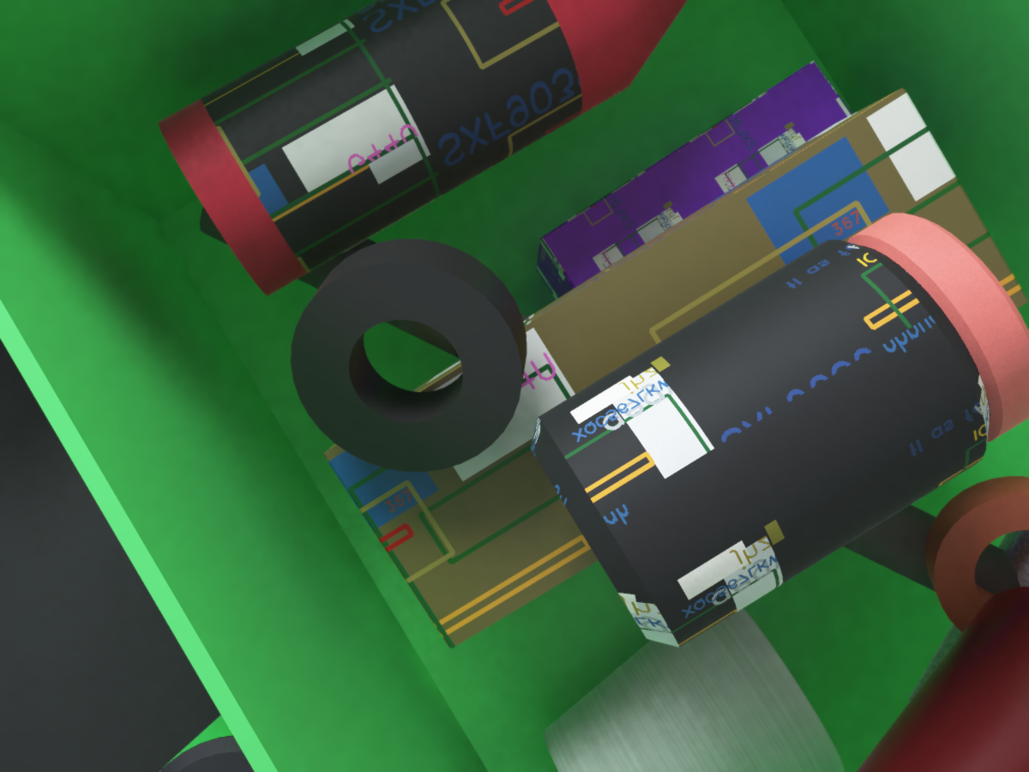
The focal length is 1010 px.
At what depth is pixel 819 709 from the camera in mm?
438

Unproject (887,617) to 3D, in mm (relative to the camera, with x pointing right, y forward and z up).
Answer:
(162, 441, -101)

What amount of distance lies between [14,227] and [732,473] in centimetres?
19.6

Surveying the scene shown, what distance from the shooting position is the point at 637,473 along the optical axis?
0.24 metres

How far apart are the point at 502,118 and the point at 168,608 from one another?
0.580ft

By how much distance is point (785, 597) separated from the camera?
0.44 metres

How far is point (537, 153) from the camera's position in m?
0.45

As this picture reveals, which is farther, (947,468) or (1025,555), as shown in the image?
(1025,555)

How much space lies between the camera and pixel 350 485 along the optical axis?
31.5 centimetres

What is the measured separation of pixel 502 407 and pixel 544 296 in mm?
173

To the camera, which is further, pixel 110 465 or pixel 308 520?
pixel 308 520

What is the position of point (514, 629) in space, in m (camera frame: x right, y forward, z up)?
(0.000, 0.440, -0.106)

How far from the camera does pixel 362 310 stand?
27.4 cm

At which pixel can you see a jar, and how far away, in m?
[788, 421], 0.235 m

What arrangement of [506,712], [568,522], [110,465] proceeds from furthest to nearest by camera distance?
1. [506,712]
2. [568,522]
3. [110,465]

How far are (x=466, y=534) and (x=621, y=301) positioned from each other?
0.09 metres

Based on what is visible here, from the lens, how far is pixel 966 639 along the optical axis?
0.31 m

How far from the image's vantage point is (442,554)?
0.32 m
